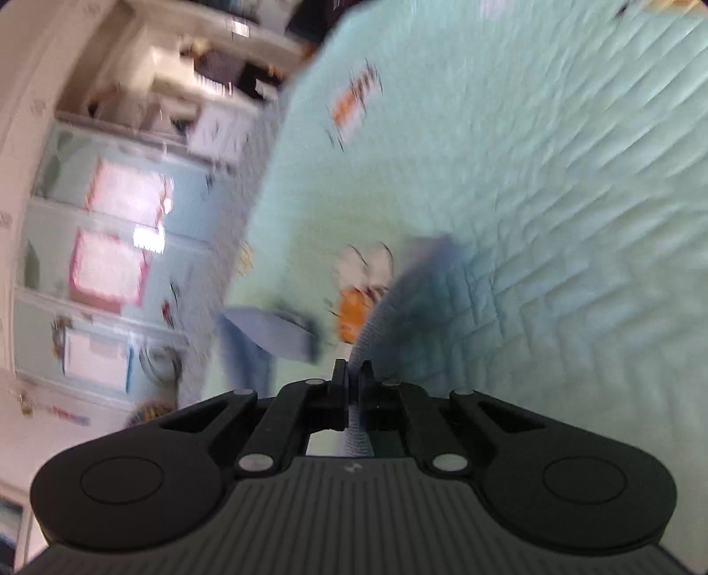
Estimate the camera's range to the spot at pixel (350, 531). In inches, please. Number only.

1.6

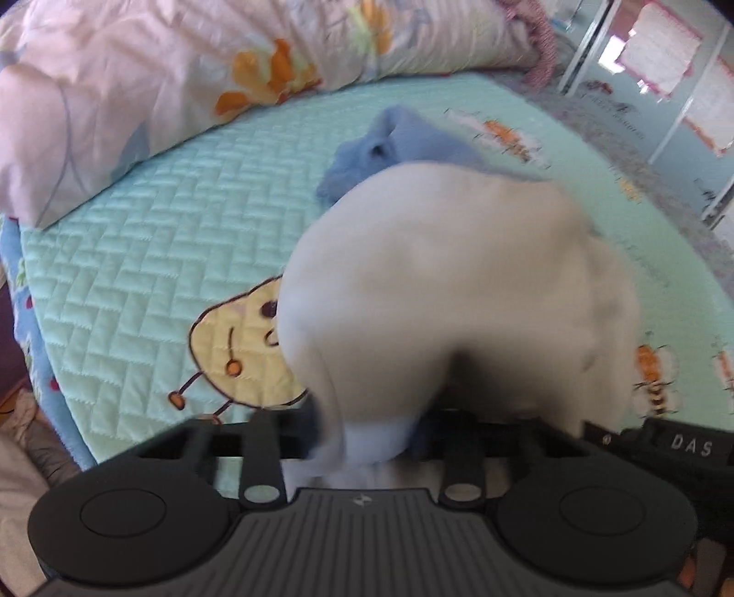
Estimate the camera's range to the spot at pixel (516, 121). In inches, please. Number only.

20.1

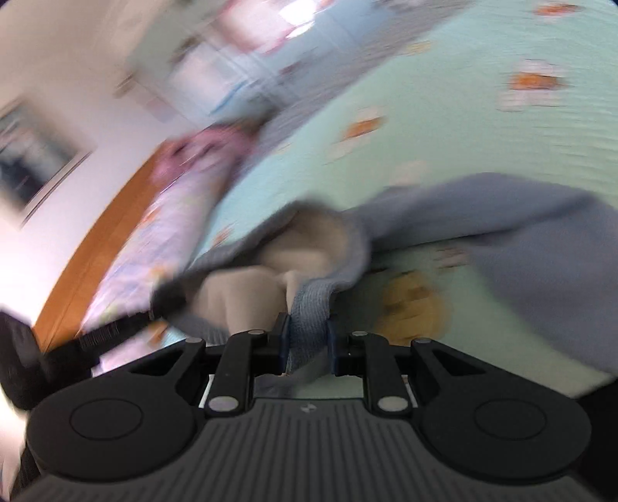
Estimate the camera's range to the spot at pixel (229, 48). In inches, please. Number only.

75.3

